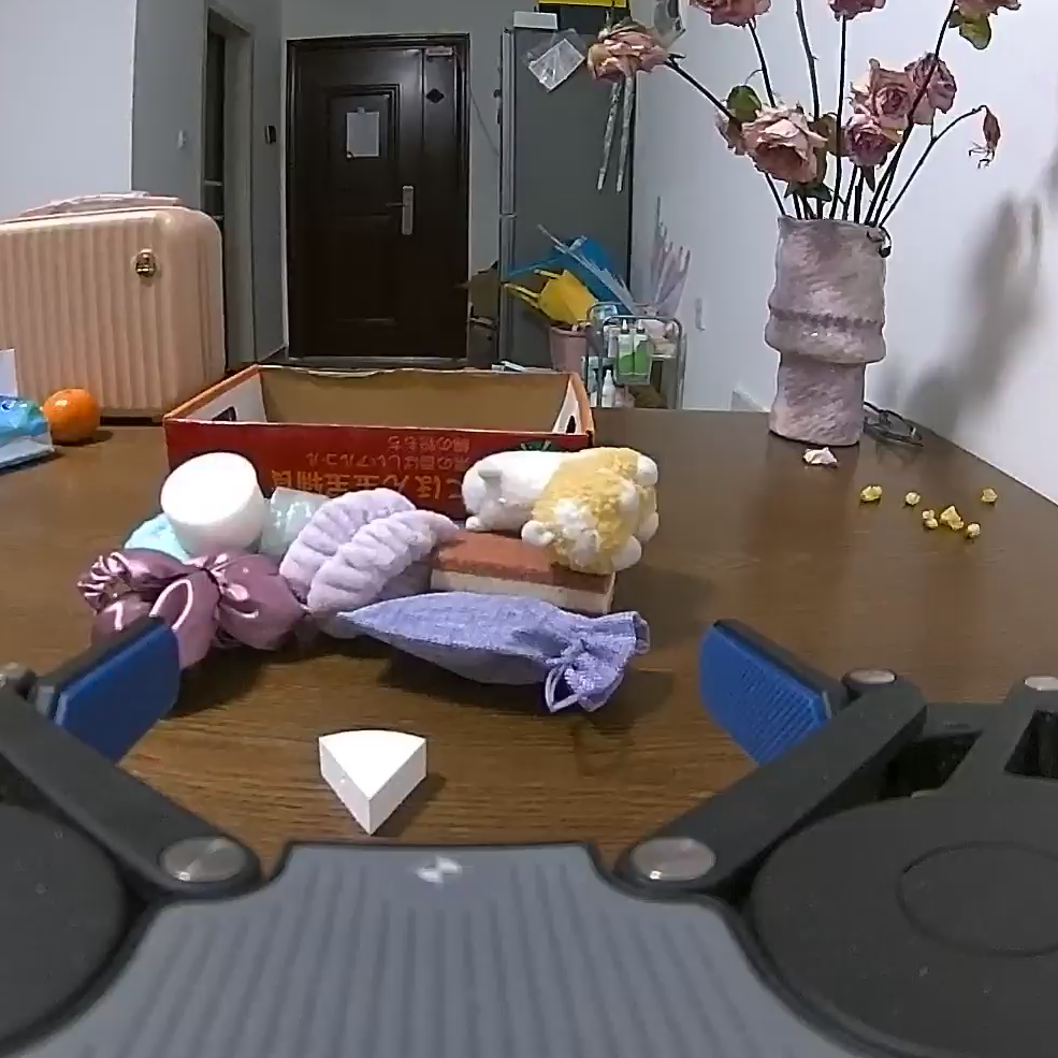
From the viewpoint of someone looking back toward the camera, is the pink case near [102, 294] on their right or left?
Answer: right
Cutting the print down the middle and keeping only the right piece, would you still have most of the pink case near [102, 294]?
Answer: no
